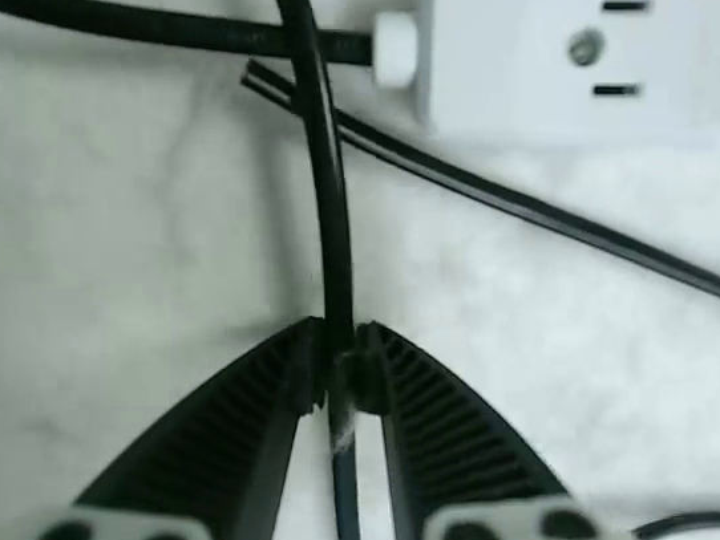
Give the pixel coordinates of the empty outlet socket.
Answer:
(581, 49)

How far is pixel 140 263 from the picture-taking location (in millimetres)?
119

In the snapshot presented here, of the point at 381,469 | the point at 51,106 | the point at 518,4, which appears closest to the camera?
the point at 518,4

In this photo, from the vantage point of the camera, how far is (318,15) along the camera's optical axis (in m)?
0.105

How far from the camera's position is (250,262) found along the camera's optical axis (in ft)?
0.388

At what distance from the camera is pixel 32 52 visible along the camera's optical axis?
0.107 metres

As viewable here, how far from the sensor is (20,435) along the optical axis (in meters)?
0.130

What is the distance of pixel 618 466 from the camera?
0.131m

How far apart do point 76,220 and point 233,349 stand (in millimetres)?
40

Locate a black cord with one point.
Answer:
[315, 142]

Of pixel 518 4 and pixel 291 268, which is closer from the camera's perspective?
pixel 518 4

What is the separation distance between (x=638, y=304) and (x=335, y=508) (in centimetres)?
7.7

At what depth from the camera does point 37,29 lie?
0.106 m

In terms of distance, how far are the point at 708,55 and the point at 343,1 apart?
58 millimetres

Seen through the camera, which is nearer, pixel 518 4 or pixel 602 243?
pixel 518 4

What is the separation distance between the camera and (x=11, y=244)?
118 millimetres

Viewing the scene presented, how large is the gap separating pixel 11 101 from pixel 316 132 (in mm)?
60

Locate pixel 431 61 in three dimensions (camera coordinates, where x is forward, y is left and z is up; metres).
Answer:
(0.091, -0.011, 0.031)

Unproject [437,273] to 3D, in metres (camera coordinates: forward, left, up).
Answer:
(0.119, -0.015, -0.001)
